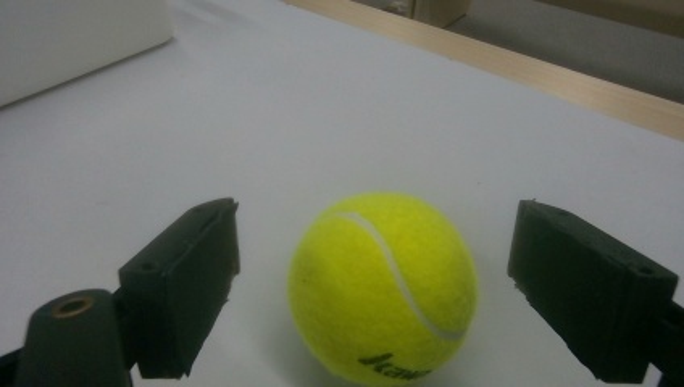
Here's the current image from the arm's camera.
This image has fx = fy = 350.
Operator: How far does the point at (508, 365) sit from the ball @ (384, 286) (millimetres)? Leave out the unit.
Robot: 85
Operator: Can you tell how far the ball @ (384, 286) is from the camera (millimetres)? Leave out the unit.
Robot: 101
Operator: Order the point at (208, 370) and the point at (287, 183) by distance to the camera: which is closest?
Robot: point at (208, 370)
Operator: Identify the one closer to the camera: the point at (604, 247) or the point at (508, 365).
Robot: point at (604, 247)
Operator: how far away is the point at (197, 104) from the camera in this shot
In millimetres, please. Leave out the unit.
Robot: 260
Operator: When you look at this picture and think about how far things are from the camera, which would you say is nearer, the point at (579, 366) or the point at (291, 55)?
Robot: point at (579, 366)
Operator: How far from the point at (291, 55) is the point at (579, 366) (millimetres)? Leave out the unit.
Robot: 291
